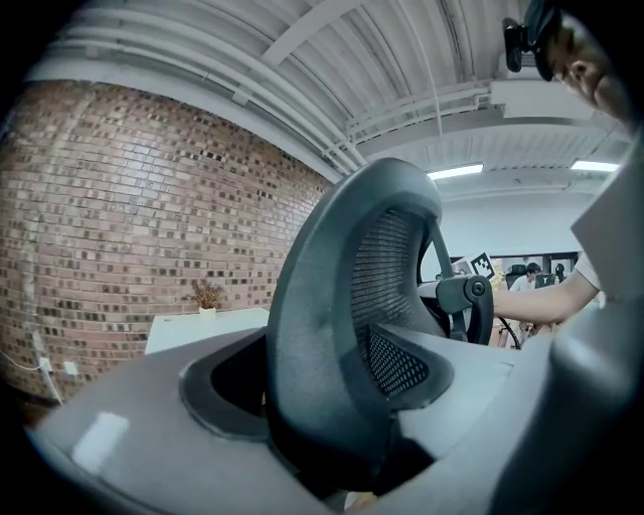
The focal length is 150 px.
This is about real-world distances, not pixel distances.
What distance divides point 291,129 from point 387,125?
1.21 metres

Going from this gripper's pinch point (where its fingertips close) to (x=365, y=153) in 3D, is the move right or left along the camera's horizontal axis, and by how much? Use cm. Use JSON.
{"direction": "right", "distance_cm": 62.9}

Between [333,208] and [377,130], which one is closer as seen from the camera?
[333,208]

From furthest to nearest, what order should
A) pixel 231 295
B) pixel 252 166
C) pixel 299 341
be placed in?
pixel 252 166
pixel 231 295
pixel 299 341

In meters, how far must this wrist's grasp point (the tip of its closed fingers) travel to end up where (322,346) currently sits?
0.04

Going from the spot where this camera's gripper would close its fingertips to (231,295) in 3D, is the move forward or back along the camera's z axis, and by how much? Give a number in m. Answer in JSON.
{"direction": "forward", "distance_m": 0.950}

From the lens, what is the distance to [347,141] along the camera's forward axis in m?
1.48

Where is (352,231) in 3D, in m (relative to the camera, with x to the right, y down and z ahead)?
(0.017, -0.013, 0.078)

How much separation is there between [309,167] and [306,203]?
514mm

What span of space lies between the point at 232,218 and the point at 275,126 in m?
1.17

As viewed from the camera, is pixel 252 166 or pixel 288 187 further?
pixel 288 187

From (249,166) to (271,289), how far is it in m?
1.13

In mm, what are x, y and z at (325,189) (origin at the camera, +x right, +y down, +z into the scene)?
(61, -924, 1999)

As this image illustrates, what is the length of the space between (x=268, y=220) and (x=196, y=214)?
0.60 meters

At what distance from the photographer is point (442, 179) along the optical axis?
2.13 metres

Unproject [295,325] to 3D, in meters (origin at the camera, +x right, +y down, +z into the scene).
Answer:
(-0.012, 0.032, 0.066)

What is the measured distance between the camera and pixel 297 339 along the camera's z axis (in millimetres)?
66

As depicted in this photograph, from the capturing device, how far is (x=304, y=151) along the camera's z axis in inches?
65.37

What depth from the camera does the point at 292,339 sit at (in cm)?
6.5

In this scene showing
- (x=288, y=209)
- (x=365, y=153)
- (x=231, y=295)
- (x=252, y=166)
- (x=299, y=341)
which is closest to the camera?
(x=299, y=341)

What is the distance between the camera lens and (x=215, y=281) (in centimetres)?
97.0

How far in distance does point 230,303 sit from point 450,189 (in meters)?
3.56

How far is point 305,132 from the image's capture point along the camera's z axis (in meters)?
1.35

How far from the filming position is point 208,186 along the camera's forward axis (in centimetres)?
91.6

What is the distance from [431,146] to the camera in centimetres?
172.5

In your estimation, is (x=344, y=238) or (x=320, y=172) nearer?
(x=344, y=238)

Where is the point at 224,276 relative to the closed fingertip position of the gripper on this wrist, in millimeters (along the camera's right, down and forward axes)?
(-727, 96, 914)
